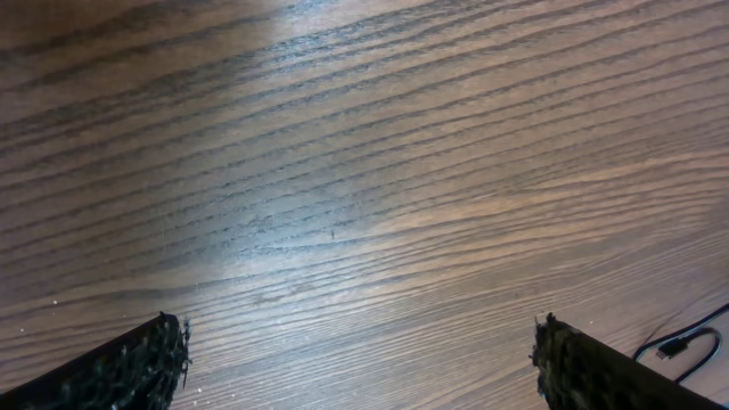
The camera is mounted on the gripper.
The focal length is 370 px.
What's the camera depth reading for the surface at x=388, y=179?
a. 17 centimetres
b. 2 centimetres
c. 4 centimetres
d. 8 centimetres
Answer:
a. 17 centimetres
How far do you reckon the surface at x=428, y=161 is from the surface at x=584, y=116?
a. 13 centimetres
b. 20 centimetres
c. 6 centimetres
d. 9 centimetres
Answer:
d. 9 centimetres
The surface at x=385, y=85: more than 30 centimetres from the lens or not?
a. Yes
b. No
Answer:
b. No
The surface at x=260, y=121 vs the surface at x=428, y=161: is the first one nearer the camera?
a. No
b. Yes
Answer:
b. Yes
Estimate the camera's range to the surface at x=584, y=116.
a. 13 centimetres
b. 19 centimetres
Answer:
b. 19 centimetres
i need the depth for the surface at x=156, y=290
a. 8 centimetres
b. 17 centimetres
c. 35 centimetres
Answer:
b. 17 centimetres
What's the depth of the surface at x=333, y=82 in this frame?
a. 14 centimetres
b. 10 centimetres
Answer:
a. 14 centimetres
